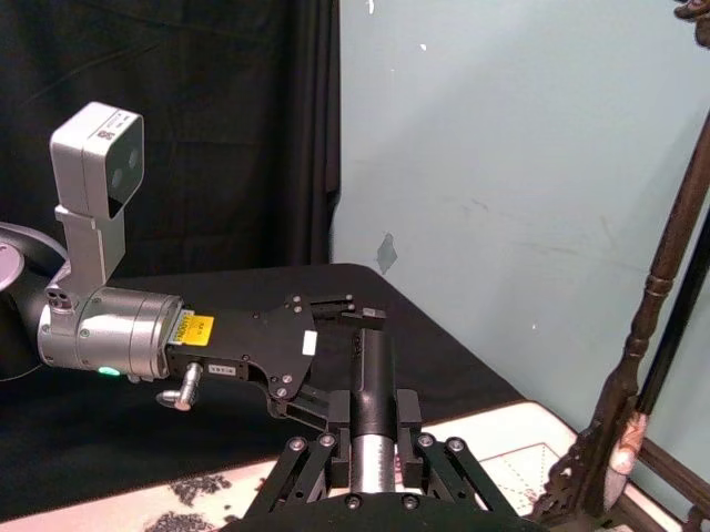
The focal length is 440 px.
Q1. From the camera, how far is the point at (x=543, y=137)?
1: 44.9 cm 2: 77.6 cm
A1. 1

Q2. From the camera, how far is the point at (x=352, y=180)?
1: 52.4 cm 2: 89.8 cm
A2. 2

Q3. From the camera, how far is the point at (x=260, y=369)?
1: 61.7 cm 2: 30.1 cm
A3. 2

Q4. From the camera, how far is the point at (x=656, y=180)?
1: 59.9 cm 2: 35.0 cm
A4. 2

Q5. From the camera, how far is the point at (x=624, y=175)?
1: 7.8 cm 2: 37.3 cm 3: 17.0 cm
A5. 2

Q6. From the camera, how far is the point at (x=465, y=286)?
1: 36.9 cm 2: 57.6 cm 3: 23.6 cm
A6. 2

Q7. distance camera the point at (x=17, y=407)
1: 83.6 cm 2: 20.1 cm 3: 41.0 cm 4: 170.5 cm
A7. 3

